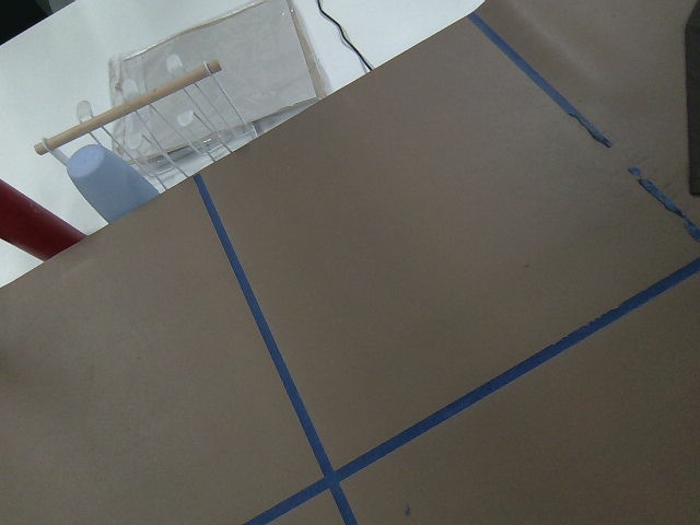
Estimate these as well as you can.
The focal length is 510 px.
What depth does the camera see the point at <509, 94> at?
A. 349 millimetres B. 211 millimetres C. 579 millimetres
C
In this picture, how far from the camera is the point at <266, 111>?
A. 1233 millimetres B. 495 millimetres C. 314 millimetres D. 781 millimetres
D
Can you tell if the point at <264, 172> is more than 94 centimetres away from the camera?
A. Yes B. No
B
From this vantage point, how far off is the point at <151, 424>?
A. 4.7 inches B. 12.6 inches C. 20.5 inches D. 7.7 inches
C
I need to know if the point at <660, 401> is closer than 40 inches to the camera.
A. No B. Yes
B
